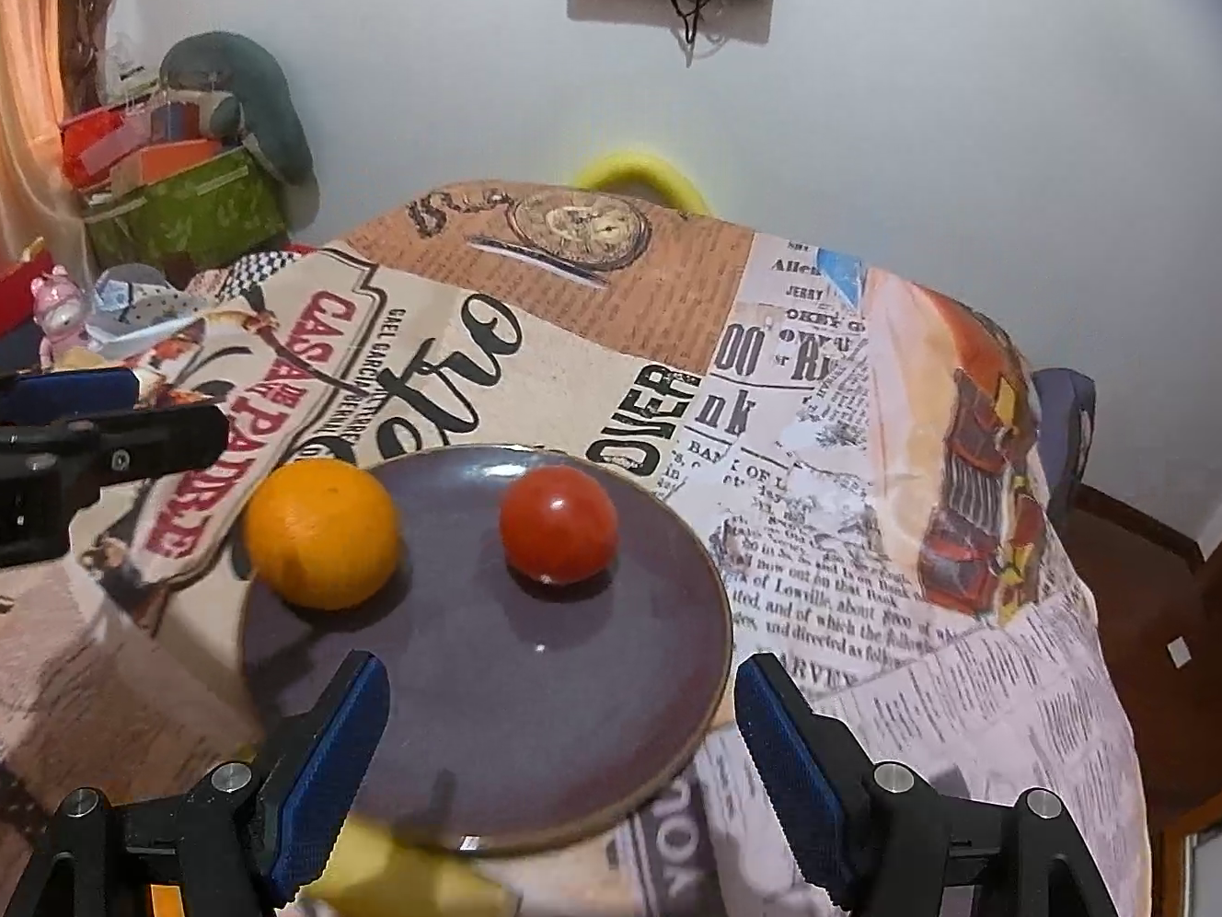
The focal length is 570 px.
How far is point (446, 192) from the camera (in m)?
0.47
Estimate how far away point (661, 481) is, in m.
0.30
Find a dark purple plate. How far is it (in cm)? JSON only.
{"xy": [502, 703], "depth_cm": 20.0}
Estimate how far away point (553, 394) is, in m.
0.36
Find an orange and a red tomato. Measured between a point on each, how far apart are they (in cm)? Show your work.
Orange: pixel (323, 533), depth ≈ 19.7 cm
Red tomato: pixel (559, 524), depth ≈ 21.5 cm
Difference in the image plane ≈ 8.7 cm
Depth difference = 21.5 - 19.7 = 1.8 cm
Straight-line distance = √(difference in the image plane² + depth difference²) = √(8.7² + 1.8²) = 8.9 cm
